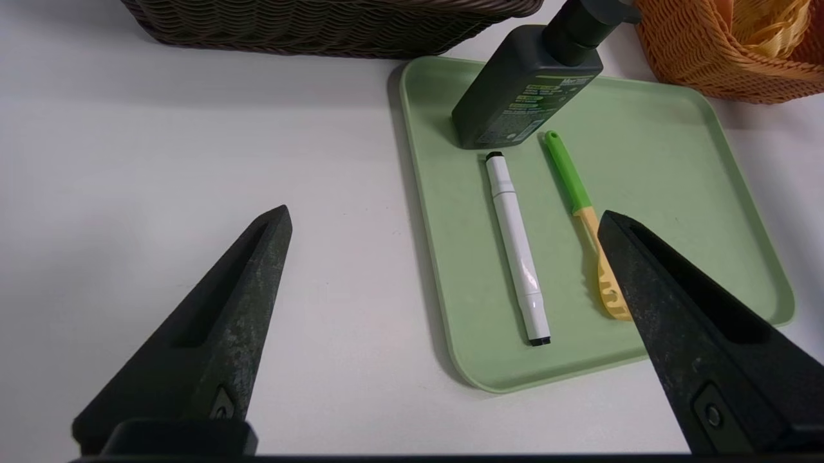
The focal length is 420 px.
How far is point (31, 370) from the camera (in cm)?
20.7
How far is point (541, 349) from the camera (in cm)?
30.4
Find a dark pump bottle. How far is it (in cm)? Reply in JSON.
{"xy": [542, 66], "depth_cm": 25.3}
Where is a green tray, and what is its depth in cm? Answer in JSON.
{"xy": [639, 127], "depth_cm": 43.3}
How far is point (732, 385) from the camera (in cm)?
7.2
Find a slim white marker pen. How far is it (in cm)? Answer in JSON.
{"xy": [516, 243], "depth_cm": 31.2}
